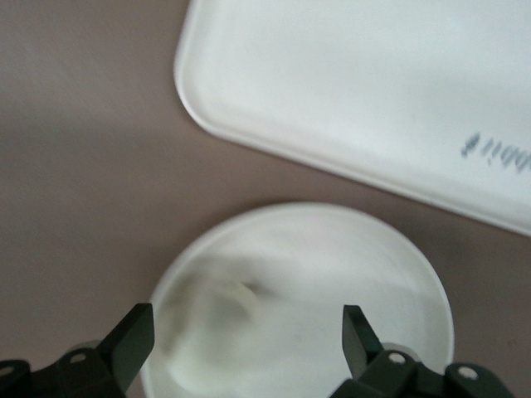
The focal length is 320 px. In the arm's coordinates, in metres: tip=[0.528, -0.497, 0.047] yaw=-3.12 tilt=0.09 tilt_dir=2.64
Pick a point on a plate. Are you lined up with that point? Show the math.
Plate: at (250, 302)
Going straight down, the gripper lands at: (246, 290)
Offset right in the image ≈ 0.002 m
Offset up in the image ≈ -0.007 m
Image right, in the arm's axes = (cos(yaw), sin(yaw)) = (cos(-3.12), sin(-3.12)) = (-1.000, -0.022)
Image up, in the arm's axes = (-sin(yaw), cos(yaw)) = (0.022, -1.000)
Move = offset right × image right + offset up × image up = 0.002 × (-1.000, -0.022) + (-0.007) × (0.022, -1.000) = (-0.002, 0.007) m
Goal = tip + move = (0.528, -0.497) + (-0.002, 0.007) = (0.526, -0.490) m
Distance to move = √((-0.002)² + 0.007²) = 0.007 m
Lined up (within 0.02 m)? 0.007 < 0.02, so yes
